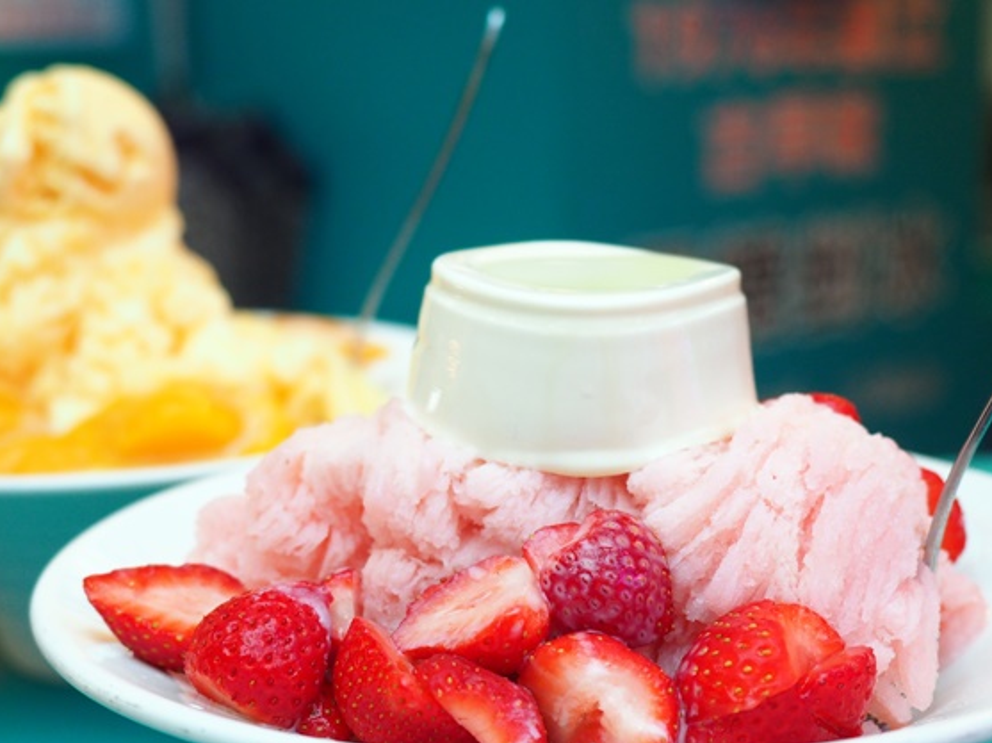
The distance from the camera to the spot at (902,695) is 38.4 centimetres.
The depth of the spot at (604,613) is 37.9 centimetres.
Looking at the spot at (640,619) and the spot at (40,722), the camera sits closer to the spot at (640,619).
